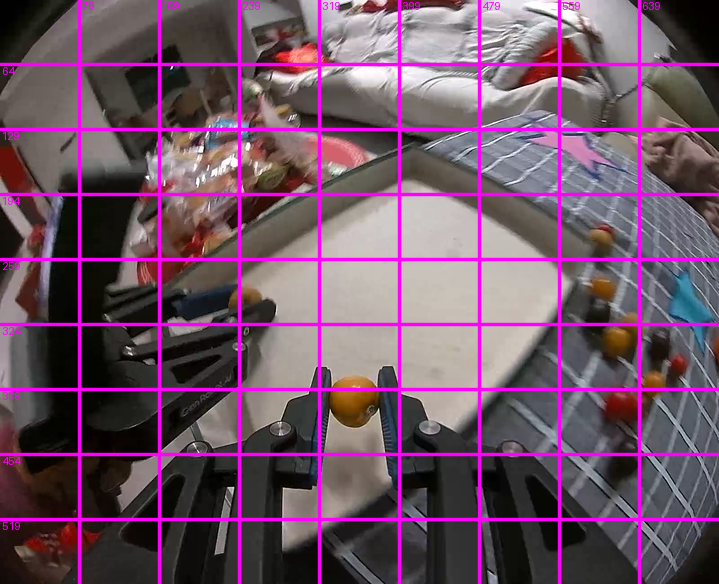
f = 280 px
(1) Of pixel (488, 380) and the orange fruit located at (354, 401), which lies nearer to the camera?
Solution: The orange fruit located at (354, 401).
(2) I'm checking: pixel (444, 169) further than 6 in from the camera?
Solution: Yep.
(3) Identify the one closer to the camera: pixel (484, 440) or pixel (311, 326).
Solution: Pixel (484, 440).
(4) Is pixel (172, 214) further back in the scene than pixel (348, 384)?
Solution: Yep.
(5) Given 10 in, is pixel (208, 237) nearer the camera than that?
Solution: Nope.
